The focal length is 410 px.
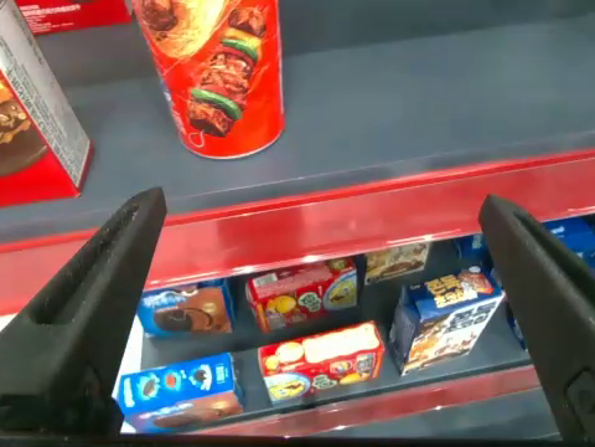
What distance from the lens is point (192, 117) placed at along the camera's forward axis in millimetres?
219

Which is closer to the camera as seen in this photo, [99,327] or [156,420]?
[99,327]

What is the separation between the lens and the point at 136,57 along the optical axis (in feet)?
1.026

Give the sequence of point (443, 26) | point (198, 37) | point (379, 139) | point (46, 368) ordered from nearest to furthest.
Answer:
point (46, 368) → point (198, 37) → point (379, 139) → point (443, 26)

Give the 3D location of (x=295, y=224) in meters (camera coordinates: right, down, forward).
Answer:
(-0.001, 0.000, 0.215)

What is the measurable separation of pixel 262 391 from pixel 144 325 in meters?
0.193

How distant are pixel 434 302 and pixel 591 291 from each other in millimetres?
374

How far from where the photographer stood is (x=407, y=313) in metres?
0.463

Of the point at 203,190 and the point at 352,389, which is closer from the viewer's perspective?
the point at 203,190

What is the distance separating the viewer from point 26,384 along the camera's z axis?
66 mm

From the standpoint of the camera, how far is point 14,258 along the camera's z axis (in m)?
0.205

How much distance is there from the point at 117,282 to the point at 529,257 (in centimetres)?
9.8

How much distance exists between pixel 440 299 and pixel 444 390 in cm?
16.8

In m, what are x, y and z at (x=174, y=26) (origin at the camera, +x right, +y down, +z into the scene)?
(-0.056, -0.089, 0.182)

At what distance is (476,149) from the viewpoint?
0.754 feet

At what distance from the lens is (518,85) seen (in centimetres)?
27.1

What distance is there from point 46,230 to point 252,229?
112mm

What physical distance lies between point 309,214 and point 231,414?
393 millimetres

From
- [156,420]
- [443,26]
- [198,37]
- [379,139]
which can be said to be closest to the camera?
[198,37]

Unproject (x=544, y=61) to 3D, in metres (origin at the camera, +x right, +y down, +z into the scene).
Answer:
(0.174, -0.114, 0.289)

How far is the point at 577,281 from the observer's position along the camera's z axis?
9.1cm

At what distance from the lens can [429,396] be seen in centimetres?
53.5

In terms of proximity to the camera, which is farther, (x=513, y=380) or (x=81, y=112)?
(x=513, y=380)
